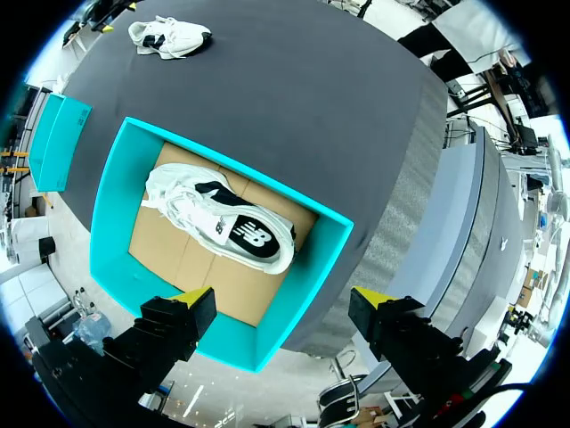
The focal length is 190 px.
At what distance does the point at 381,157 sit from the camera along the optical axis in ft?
1.168

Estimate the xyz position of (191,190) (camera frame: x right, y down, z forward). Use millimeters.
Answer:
(-132, -40, 247)

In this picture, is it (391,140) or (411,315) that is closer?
(411,315)

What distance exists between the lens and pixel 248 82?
0.317 metres

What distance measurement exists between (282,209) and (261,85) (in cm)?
26.7

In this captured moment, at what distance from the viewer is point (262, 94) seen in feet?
1.059

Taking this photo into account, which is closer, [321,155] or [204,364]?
[321,155]

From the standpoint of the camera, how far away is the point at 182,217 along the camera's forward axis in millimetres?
242

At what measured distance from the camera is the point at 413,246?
684 mm

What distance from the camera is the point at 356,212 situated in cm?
36.5

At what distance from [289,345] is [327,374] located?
5.173ft

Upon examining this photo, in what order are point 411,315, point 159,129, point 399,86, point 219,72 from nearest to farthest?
point 411,315, point 159,129, point 219,72, point 399,86

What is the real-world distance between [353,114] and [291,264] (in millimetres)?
341

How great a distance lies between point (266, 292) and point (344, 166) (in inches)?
11.76

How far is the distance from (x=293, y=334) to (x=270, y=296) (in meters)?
0.128

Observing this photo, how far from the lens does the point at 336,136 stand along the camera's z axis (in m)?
0.344

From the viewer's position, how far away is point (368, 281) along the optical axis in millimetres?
390

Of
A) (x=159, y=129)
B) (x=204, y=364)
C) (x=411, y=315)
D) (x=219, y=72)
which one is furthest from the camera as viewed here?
(x=204, y=364)

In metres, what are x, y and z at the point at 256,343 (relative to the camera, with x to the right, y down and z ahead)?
(-0.056, 0.252, 0.316)

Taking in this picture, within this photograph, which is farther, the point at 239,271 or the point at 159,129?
the point at 239,271

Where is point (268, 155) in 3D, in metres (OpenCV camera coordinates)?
(-0.028, -0.118, 0.339)

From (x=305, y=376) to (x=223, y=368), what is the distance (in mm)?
780

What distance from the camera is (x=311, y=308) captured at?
15.09 inches
